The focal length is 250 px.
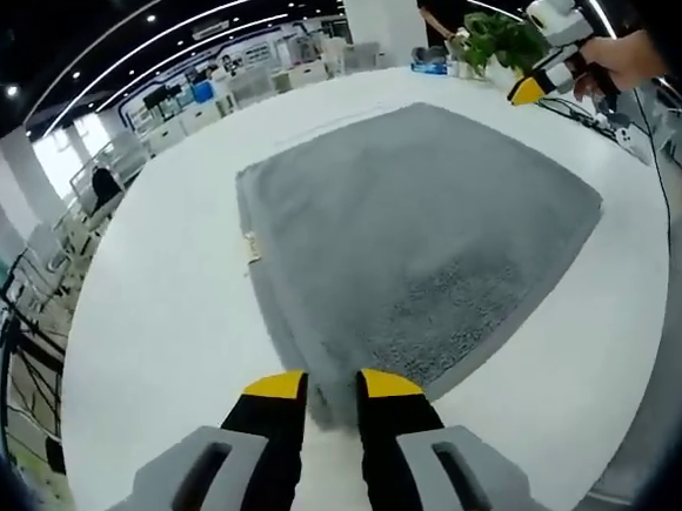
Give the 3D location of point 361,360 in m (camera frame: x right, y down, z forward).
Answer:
(0.012, 0.060, 0.135)

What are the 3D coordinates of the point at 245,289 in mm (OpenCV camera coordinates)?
(-76, 27, 187)

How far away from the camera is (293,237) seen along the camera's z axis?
21.6 centimetres

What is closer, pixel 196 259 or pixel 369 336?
pixel 369 336

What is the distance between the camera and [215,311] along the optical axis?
178mm

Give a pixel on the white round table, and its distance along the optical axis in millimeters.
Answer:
(151,302), 200 millimeters

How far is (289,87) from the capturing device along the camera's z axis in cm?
229.5

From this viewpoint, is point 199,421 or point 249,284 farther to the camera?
point 249,284

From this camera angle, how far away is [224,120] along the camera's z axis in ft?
2.459

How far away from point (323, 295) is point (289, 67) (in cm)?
305.4

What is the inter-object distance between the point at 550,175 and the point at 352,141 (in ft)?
0.918

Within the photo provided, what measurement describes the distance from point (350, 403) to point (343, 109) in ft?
1.734

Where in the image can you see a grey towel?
(422,220)

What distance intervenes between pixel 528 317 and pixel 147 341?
306 mm

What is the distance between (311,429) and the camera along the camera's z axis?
0.112m

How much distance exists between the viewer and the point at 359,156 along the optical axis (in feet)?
0.976

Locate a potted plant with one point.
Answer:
(505, 38)

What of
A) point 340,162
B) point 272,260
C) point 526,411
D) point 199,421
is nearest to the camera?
point 526,411

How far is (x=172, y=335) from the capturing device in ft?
0.554

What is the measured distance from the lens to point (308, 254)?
199 mm

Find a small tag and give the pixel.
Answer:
[253,246]
